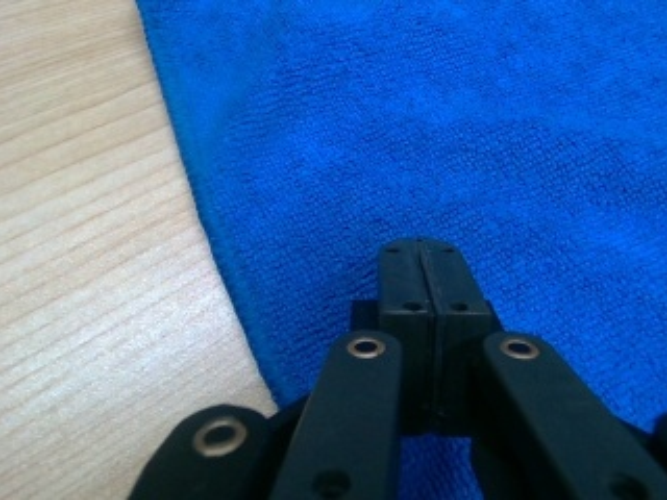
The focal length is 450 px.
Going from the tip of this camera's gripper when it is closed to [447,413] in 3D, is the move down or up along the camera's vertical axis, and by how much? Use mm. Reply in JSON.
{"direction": "down", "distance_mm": 22}

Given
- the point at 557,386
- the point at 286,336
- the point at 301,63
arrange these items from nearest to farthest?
the point at 557,386, the point at 286,336, the point at 301,63

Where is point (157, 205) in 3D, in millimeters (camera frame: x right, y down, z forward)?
(-51, -13, 137)

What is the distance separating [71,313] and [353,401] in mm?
95

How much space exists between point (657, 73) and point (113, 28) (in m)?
0.202

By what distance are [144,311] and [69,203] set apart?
42 mm

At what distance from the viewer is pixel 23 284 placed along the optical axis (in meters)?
0.127

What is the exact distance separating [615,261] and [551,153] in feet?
0.141

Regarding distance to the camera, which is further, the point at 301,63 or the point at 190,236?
the point at 301,63

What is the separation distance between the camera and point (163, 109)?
15.4cm

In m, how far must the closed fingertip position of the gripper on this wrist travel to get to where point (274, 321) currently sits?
0.038

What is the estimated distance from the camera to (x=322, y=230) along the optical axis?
0.414 ft

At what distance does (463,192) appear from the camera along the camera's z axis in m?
0.141

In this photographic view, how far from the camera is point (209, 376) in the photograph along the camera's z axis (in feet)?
0.382

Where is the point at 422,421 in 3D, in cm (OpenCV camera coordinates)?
(1.6, 3.2, 8.2)

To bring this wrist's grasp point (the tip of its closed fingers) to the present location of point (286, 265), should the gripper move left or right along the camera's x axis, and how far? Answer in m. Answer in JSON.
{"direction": "left", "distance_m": 0.032}

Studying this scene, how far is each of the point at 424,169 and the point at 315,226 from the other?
4.2 cm

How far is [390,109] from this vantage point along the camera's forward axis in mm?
153

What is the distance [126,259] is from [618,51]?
0.188 m

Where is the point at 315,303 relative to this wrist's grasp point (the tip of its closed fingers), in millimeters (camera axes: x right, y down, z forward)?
(-24, 6, 6)

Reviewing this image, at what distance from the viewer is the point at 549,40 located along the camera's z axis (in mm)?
166

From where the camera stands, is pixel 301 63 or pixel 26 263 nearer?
pixel 26 263

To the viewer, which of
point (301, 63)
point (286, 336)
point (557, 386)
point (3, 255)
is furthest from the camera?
point (301, 63)

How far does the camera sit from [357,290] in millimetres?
112

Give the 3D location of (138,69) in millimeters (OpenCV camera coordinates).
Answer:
(-66, -61, 159)

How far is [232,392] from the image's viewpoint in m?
0.115
